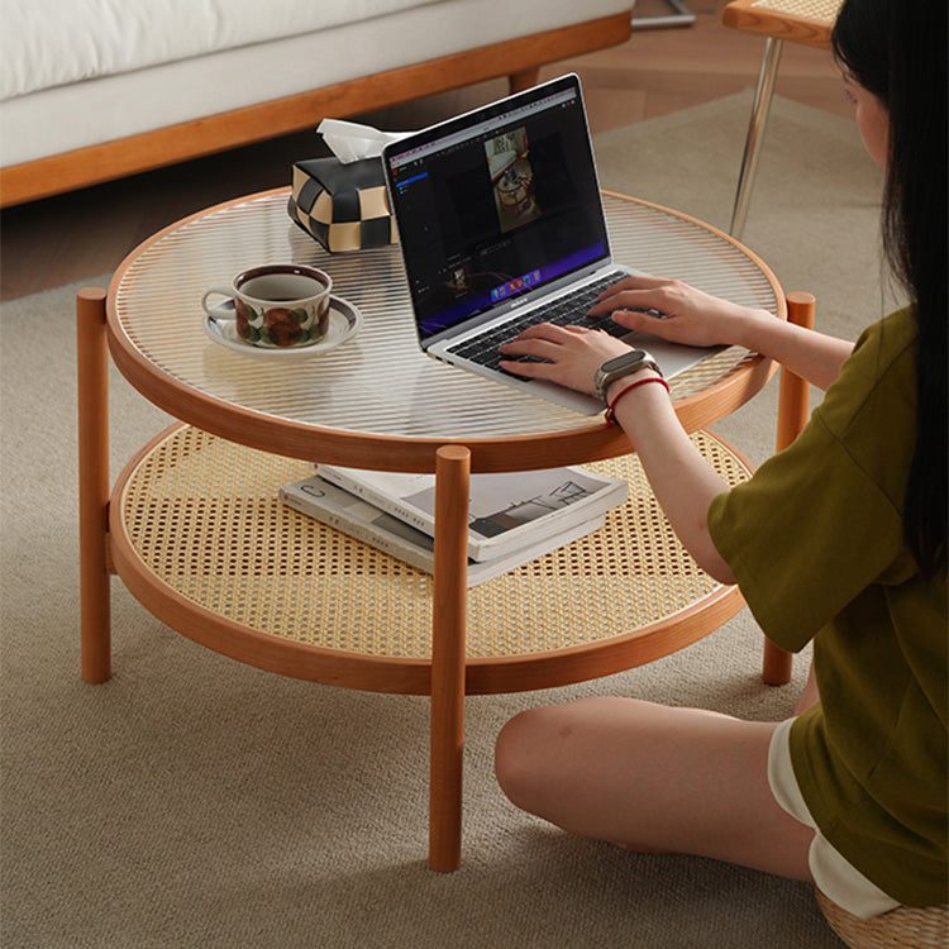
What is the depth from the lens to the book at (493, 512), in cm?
315.2
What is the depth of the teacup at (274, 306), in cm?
299.8
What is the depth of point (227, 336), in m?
3.016
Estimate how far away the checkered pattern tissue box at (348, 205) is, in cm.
317.9
